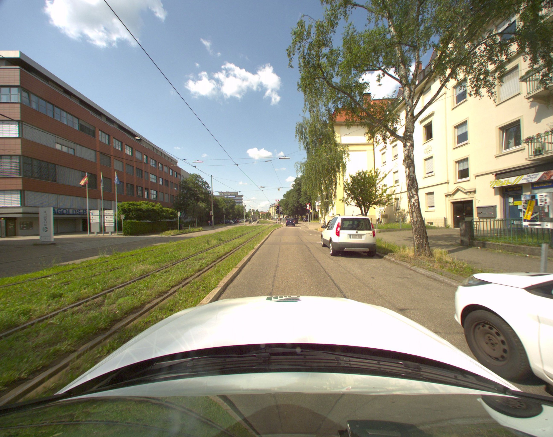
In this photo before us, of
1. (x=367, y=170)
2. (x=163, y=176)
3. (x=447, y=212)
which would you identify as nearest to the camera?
(x=447, y=212)

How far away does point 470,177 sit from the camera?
15224mm

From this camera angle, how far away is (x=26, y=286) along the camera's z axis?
5091 millimetres

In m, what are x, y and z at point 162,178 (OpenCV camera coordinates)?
(-35.24, -11.33, 61.87)

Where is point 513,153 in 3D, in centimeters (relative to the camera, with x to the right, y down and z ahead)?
(1385, -374, 1229)

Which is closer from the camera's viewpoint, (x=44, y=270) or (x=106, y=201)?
(x=44, y=270)

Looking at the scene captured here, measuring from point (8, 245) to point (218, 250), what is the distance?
18.5m

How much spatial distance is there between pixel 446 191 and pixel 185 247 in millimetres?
20410

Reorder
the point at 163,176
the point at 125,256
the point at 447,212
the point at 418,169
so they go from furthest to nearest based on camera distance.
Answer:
the point at 163,176 > the point at 418,169 > the point at 447,212 > the point at 125,256

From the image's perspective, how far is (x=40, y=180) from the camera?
1076 inches

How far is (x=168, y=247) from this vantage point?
11528 mm

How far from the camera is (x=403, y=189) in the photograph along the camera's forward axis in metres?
23.8

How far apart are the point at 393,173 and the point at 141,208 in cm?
3111

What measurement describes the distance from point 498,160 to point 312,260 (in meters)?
14.8

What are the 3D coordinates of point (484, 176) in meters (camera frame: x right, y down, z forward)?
(13.91, -2.74, 14.11)

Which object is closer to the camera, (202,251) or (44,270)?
(44,270)

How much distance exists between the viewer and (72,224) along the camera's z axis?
33.9 metres

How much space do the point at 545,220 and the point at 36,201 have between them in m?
44.8

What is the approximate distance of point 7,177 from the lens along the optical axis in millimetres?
25232

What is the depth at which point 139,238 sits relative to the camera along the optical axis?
20.6m

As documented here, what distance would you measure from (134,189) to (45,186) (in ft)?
65.3

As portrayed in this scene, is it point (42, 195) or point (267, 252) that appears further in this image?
point (42, 195)

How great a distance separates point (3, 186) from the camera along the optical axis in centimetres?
2518
